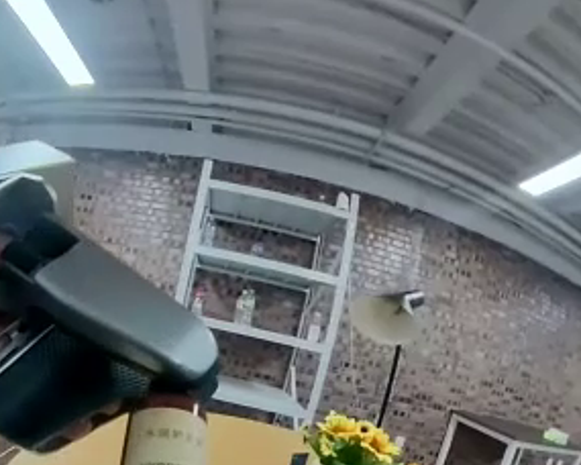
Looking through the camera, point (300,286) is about 256 centimeters away.
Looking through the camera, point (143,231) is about 245 centimeters away.
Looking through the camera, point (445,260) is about 299 centimeters away.
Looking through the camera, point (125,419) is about 56 centimeters away.
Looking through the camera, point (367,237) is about 286 centimeters away.
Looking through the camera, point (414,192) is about 309 centimeters away.
